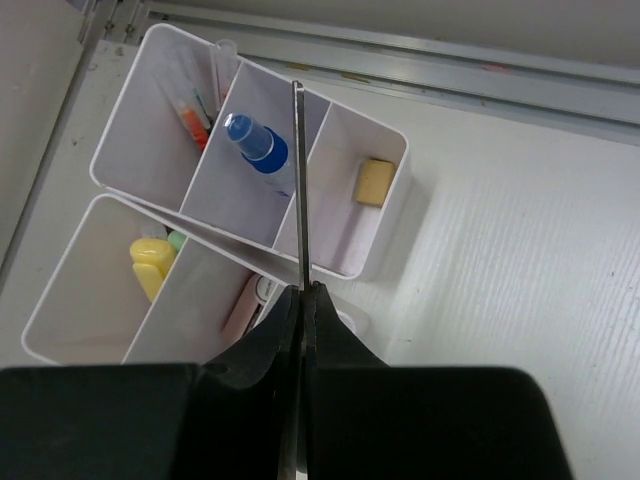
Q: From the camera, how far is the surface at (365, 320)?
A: Approximately 29.0 centimeters
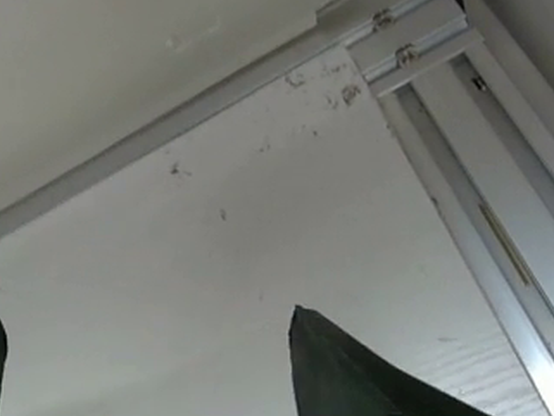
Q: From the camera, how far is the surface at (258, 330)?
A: Approximately 32.1 centimeters
